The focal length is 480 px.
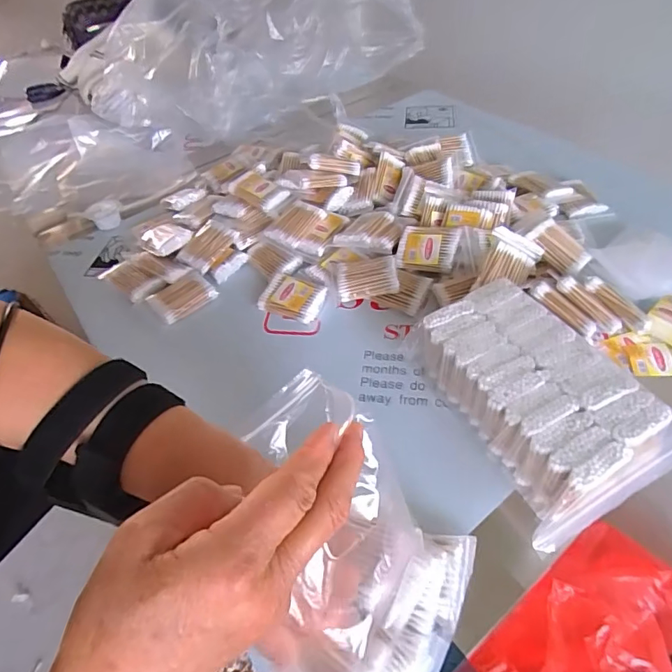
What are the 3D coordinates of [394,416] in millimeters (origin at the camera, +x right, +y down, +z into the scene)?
(60, 80, 495)

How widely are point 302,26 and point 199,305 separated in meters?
0.542

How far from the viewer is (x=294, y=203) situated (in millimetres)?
665

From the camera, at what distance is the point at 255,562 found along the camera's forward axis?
187 mm

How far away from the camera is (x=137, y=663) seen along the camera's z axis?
0.603ft

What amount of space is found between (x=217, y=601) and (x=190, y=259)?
1.712ft

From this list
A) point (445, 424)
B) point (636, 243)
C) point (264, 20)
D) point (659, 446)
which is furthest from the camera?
point (264, 20)

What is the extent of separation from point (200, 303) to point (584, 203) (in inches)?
21.24

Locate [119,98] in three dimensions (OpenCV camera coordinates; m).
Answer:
(-0.377, -0.417, 0.812)

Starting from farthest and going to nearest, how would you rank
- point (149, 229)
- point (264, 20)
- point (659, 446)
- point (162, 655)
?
point (264, 20)
point (149, 229)
point (659, 446)
point (162, 655)

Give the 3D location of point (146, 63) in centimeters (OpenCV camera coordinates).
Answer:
(-33.7, -48.7, 82.1)

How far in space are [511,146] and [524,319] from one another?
1.910ft

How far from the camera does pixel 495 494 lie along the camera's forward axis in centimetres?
43.0

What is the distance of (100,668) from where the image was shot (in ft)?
0.605

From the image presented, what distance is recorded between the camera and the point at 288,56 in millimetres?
868

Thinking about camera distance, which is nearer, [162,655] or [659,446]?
[162,655]

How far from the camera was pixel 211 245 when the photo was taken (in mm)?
644

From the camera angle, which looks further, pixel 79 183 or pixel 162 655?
pixel 79 183

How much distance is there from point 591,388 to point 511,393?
0.066 metres

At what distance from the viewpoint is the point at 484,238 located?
568 millimetres

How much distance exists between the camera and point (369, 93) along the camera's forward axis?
1.009 metres

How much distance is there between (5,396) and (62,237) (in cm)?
57.3

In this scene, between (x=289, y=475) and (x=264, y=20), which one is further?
(x=264, y=20)
